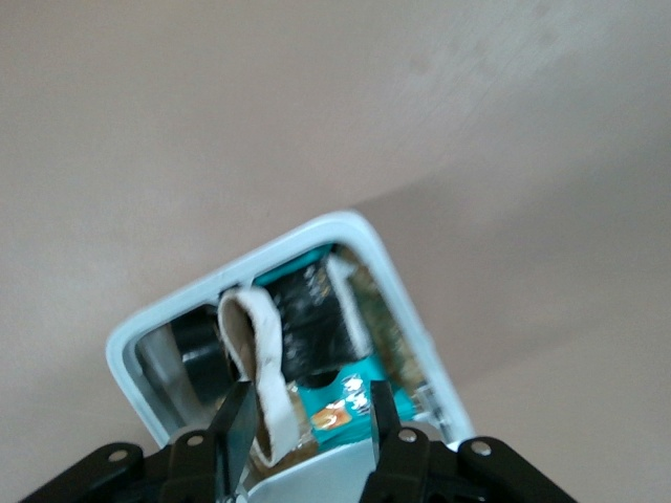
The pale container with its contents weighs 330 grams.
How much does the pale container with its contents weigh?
It weighs 330 grams.
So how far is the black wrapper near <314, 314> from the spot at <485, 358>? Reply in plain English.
Roughly 18.8 centimeters.
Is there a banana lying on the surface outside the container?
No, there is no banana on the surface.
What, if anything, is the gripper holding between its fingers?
It doesn't appear to be gripping anything, though its fingers are over the container of items.
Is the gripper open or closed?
It is open.
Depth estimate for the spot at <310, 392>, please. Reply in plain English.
Depth: 22.2 centimeters.
